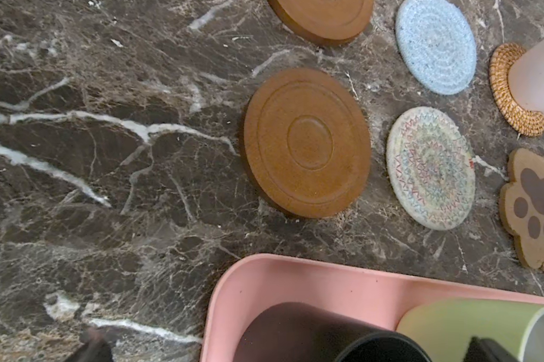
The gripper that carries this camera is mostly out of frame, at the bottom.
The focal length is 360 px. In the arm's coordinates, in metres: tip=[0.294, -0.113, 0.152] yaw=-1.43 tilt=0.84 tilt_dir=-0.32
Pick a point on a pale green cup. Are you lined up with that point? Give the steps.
Pale green cup: pixel (463, 325)
Spot straight below the gripper: (187, 304)
Gap right in the image ≈ 0.167 m
Gap up in the image ≈ -0.017 m
Image right, in the arm's axes = (cos(yaw), sin(yaw)) = (cos(-1.43), sin(-1.43)) = (0.140, -0.990)
Image up, in the arm's axes = (-sin(yaw), cos(yaw)) = (0.990, 0.140)
Move = gap right × image right + gap up × image up = 0.167 × (0.140, -0.990) + (-0.017) × (0.990, 0.140) = (0.007, -0.168) m
New position = tip + move = (0.294, -0.113) + (0.007, -0.168) = (0.301, -0.281) m
Distance to move = √(0.007² + (-0.168)²) = 0.168 m
Lined up (within 0.02 m)? 0.168 ≥ 0.02, so no
